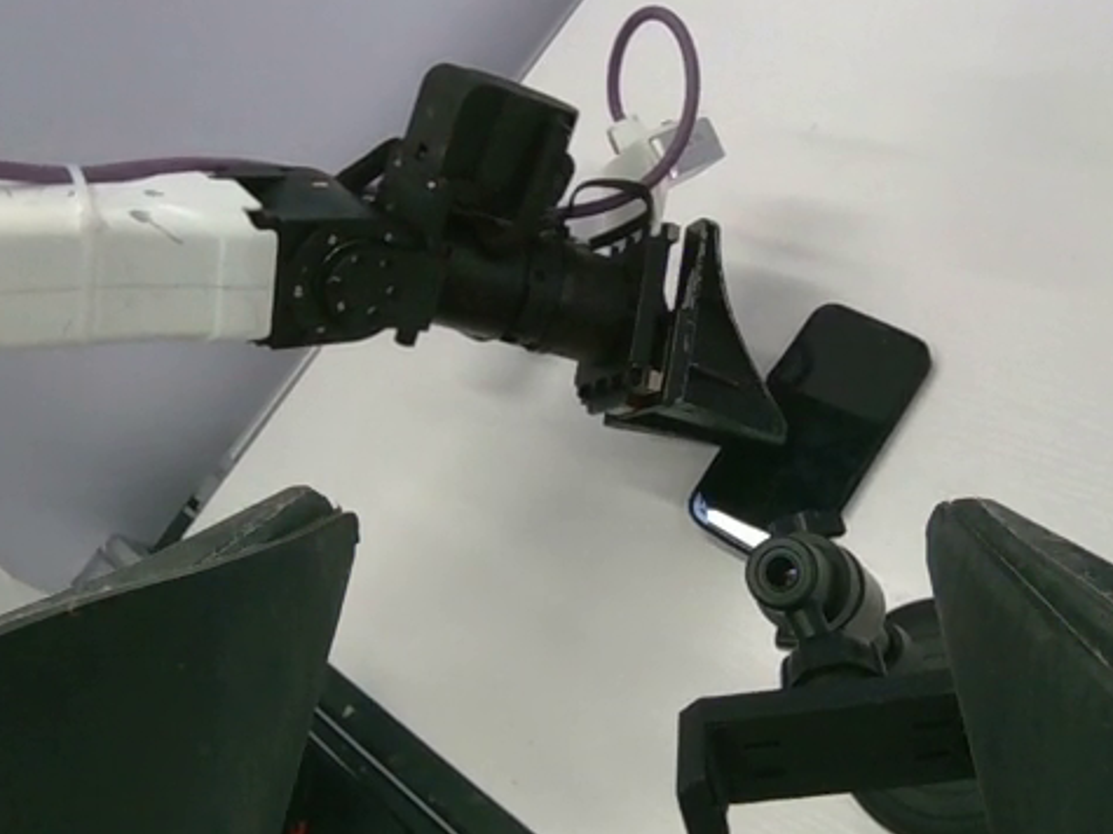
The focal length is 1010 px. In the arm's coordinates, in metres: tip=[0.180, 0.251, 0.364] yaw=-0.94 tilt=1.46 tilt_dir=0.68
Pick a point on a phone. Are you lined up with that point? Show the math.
Phone: at (849, 373)
Going straight down, the gripper lands at: (815, 685)
Gap right in the picture ≈ -0.038 m, after correcting for the viewing angle (in raw pixels, the point is right of the landing spot)
Gap up in the picture ≈ 0.250 m
Picture right, in the arm's axes = (cos(yaw), sin(yaw)) = (cos(-0.94), sin(-0.94)) = (0.590, -0.808)
Picture up, in the arm's axes = (-sin(yaw), cos(yaw)) = (0.808, 0.590)
Move = gap right × picture right + gap up × picture up = -0.038 × (0.590, -0.808) + 0.250 × (0.808, 0.590) = (0.180, 0.178) m
Target = tip + move = (0.180, 0.251) + (0.180, 0.178) = (0.360, 0.429) m
Length of the move = √(0.180² + 0.178²) = 0.253 m
Lined up (within 0.02 m)? 0.253 ≥ 0.02, so no
